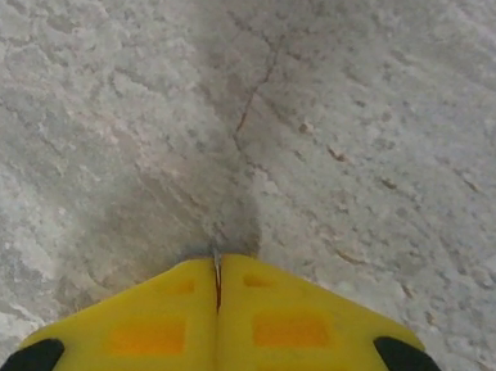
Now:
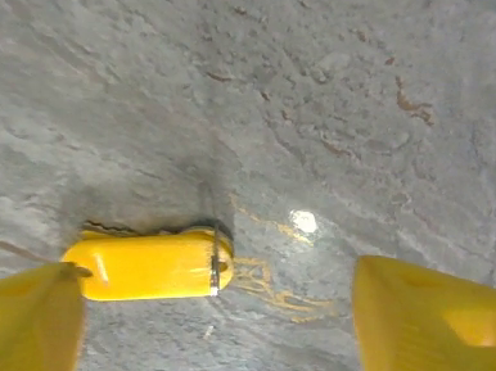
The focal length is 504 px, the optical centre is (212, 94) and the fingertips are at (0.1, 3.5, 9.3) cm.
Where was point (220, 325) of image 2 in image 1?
out of view
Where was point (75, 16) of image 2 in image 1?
[187, 160]
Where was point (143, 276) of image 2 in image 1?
out of view
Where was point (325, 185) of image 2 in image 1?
out of view
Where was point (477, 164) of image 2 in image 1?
out of view
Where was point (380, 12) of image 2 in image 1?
out of view
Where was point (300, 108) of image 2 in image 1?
[452, 314]
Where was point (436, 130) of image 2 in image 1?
out of view
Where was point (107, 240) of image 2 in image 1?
out of view
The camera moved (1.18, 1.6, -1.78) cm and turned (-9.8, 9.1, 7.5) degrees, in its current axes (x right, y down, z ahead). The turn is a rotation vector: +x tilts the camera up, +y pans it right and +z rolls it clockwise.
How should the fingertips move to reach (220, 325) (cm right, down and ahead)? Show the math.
Same point in image 1: out of view, so can't triangulate
Depth ≈ 15.0 cm
Right of the camera = (x - centre x) · depth / focal length = (220 - 212) · 15.0 / 504 = 0.2 cm
Down from the camera = (y - centre y) · depth / focal length = (325 - 94) · 15.0 / 504 = 6.9 cm
Offset = (right, down, depth) - fingertips = (0.2, 6.9, 15.0) - (0.1, 3.5, 9.3) = (0.1, 3.4, 5.7) cm
Would the fingertips close on that exact spot? no
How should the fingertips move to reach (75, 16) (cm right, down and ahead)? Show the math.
Same point in image 1: (187, 160)
Lens distortion: small
Without the rotation = (187, 160) rotated by (9.8, -9.1, -7.5) degrees = (109, 82)
Disparity in y = 82 - 16 = 66 px
Pixels from centre = 82 - 94 = -12 px
Depth = (focal length · move down - pixels from centre · move ahead) / disparity = (504 · 1.6 - (-12) · (-1.78)) / 66 = (806.4 - 21.36) / 66 = 785.04 / 66 = 11.9 cm
Right of the camera = (x - centre x) · depth / focal length = (75 - 212) · 11.9 / 504 = -3.2 cm
Down from the camera = (y - centre y) · depth / focal length = (16 - 94) · 11.9 / 504 = -1.8 cm
Offset = (right, down, depth) - fingertips = (-3.2, -1.8, 11.9) - (0.1, 3.5, 9.3) = (-3.3, -5.3, 2.6) cm
Would the fingertips close on that exact spot? no
